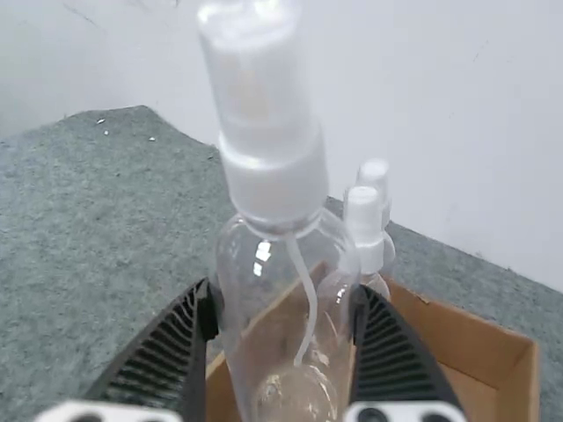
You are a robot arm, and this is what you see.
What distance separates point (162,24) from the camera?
around 608 millimetres
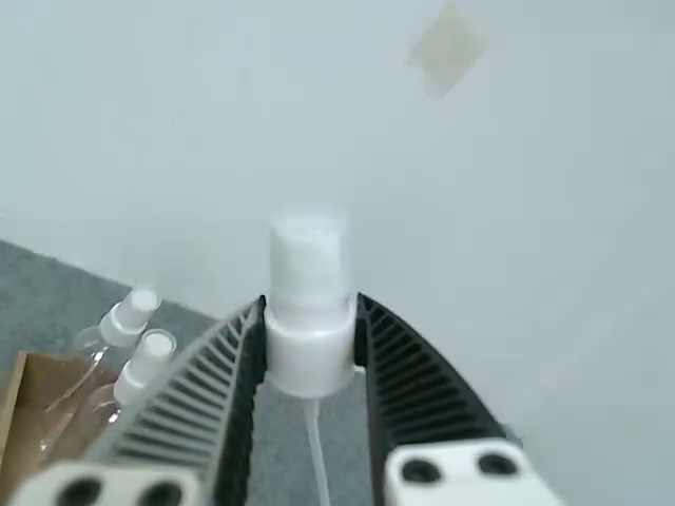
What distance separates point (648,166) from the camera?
around 597 millimetres
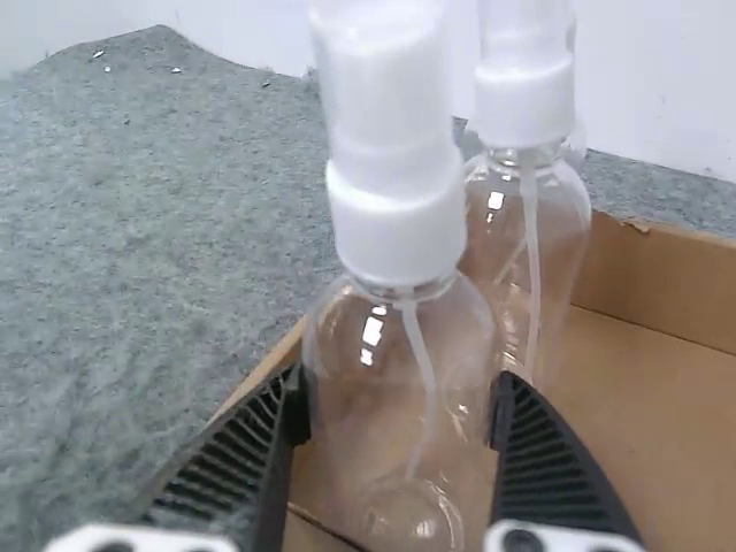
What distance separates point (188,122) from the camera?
around 382 millimetres
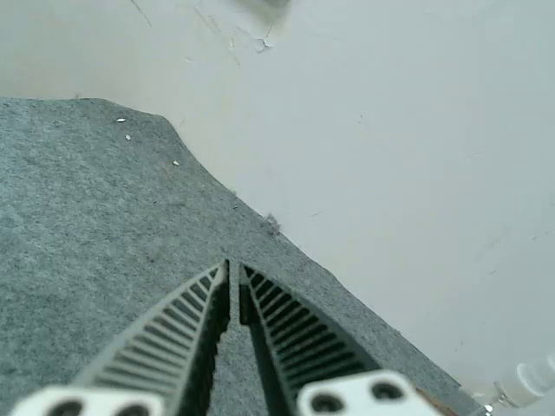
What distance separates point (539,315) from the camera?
around 475 millimetres
